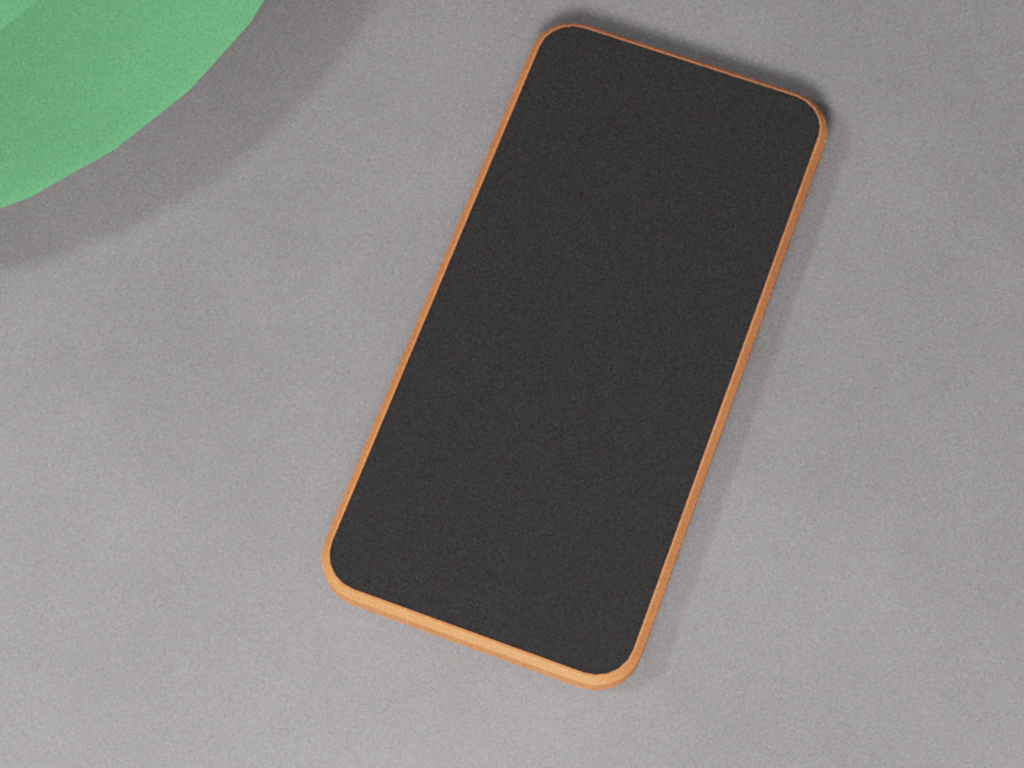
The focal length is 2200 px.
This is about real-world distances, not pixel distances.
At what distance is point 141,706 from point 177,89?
14.5 cm

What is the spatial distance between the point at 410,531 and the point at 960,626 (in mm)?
126

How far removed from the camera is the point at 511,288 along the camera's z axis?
517mm

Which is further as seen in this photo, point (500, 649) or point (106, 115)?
point (106, 115)

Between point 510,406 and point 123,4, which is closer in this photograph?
point 510,406

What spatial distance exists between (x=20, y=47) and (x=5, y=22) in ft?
0.034

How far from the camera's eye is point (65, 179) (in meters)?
0.537

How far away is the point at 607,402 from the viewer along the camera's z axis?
50.7 centimetres

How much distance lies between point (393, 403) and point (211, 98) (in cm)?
9.6

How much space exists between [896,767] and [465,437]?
121mm

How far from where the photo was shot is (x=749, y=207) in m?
0.525

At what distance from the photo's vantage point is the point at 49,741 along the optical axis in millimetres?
487

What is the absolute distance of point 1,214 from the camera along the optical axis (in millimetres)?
533

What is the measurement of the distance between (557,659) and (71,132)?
169 millimetres

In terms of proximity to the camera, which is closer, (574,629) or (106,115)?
(574,629)

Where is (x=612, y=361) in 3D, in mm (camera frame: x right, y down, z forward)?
(23, -5, 510)

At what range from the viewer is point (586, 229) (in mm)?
522

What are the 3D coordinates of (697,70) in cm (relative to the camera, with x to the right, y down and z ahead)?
(4.5, -7.7, 53.8)

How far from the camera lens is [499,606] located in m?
0.489

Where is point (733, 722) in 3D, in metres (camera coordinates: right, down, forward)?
(0.049, 0.075, 0.488)

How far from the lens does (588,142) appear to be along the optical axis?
20.90 inches
